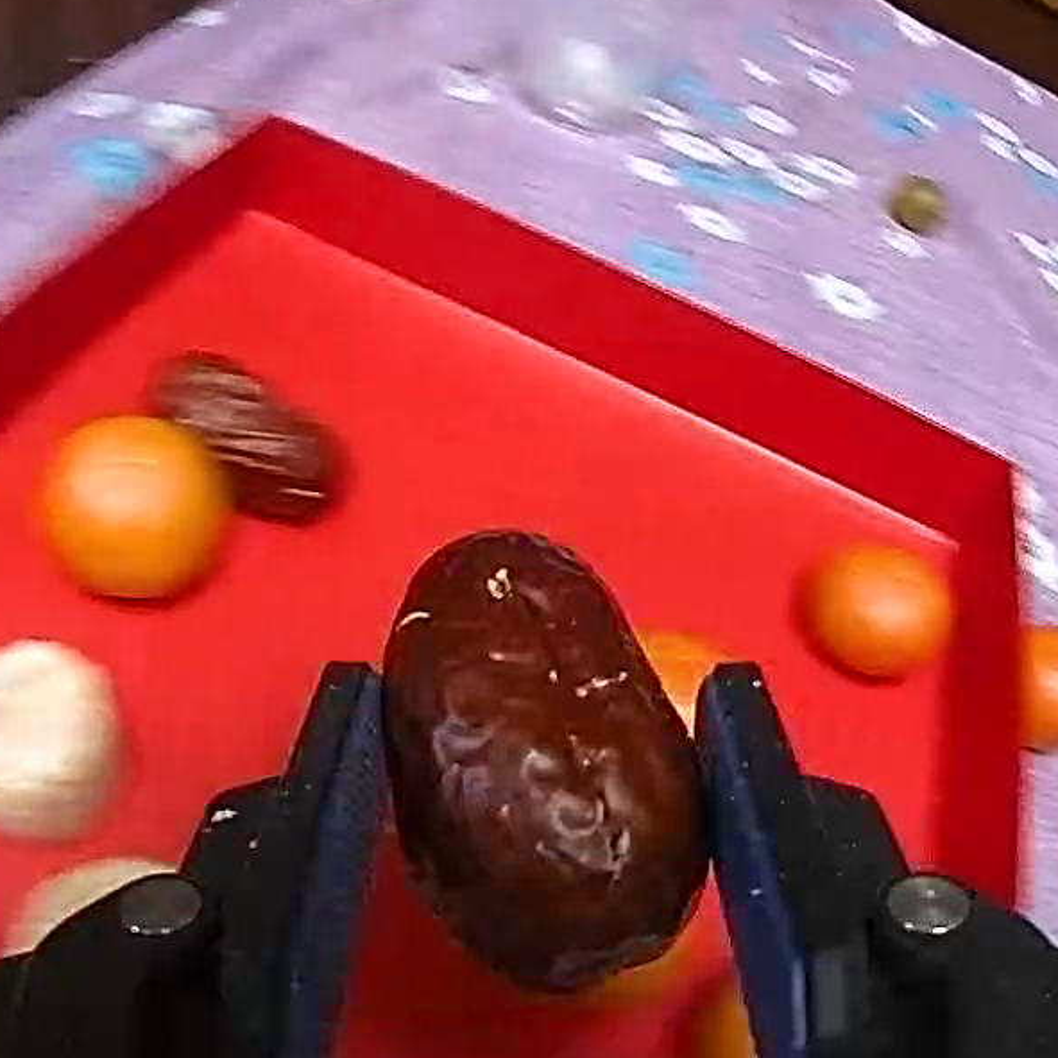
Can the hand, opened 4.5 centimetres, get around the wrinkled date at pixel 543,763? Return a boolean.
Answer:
true
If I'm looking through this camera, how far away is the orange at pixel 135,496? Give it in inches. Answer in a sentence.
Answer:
The distance between the lens and the orange at pixel 135,496 is 7.5 inches.
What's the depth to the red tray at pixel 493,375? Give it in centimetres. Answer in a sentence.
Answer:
From where the picture was taken, the red tray at pixel 493,375 is about 29.1 centimetres away.
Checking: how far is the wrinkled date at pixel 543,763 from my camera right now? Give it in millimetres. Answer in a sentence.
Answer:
The z-distance from the camera to the wrinkled date at pixel 543,763 is 99 millimetres.
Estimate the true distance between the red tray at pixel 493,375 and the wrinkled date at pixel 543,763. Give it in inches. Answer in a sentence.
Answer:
The straight-line distance between the red tray at pixel 493,375 and the wrinkled date at pixel 543,763 is 7.8 inches.
